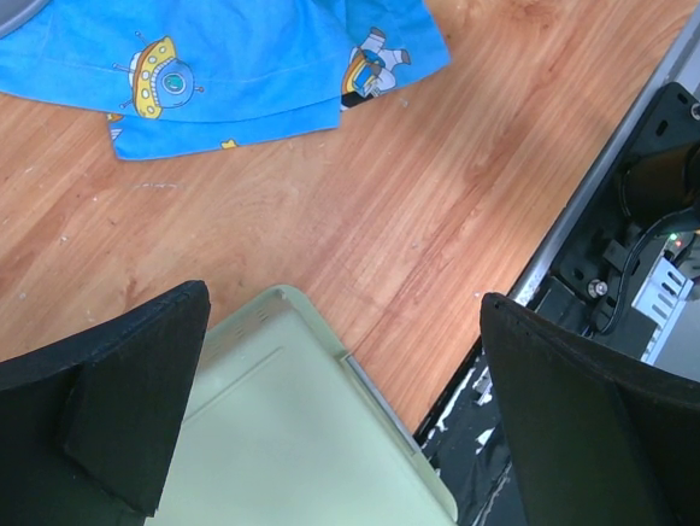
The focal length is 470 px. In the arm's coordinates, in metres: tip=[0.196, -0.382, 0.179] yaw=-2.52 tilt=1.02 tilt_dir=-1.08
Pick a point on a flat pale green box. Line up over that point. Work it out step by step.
Flat pale green box: at (277, 442)
Going straight down, the gripper lands at: (294, 300)
Offset right in the picture ~ -0.012 m
Offset up in the picture ~ -0.066 m
Picture right, in the arm's axes = (cos(yaw), sin(yaw)) = (cos(-2.52), sin(-2.52)) = (-0.813, -0.582)
Picture up, in the arm's axes = (-sin(yaw), cos(yaw)) = (0.582, -0.813)
Move = offset right * picture right + offset up * picture up = -0.012 * (-0.813, -0.582) + (-0.066) * (0.582, -0.813) = (-0.029, 0.061) m
Target = tip + move = (0.196, -0.382) + (-0.029, 0.061) = (0.167, -0.321) m
Distance to move = sqrt((-0.029)**2 + 0.061**2) = 0.068 m
Lined up to begin with (within 0.02 m)? 0.068 >= 0.02, so no
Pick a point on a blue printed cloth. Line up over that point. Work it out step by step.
Blue printed cloth: at (217, 44)
Going straight down, the gripper lands at: (294, 300)
Offset right in the picture ~ -0.056 m
Offset up in the picture ~ 0.153 m
Picture right, in the arm's axes = (cos(yaw), sin(yaw)) = (cos(-2.52), sin(-2.52)) = (-0.813, -0.582)
Picture up, in the arm's axes = (-sin(yaw), cos(yaw)) = (0.582, -0.813)
Move = offset right * picture right + offset up * picture up = -0.056 * (-0.813, -0.582) + 0.153 * (0.582, -0.813) = (0.135, -0.092) m
Target = tip + move = (0.196, -0.382) + (0.135, -0.092) = (0.331, -0.474) m
Distance to move = sqrt(0.135**2 + (-0.092)**2) = 0.163 m
Lined up to begin with (within 0.02 m)? 0.163 >= 0.02, so no
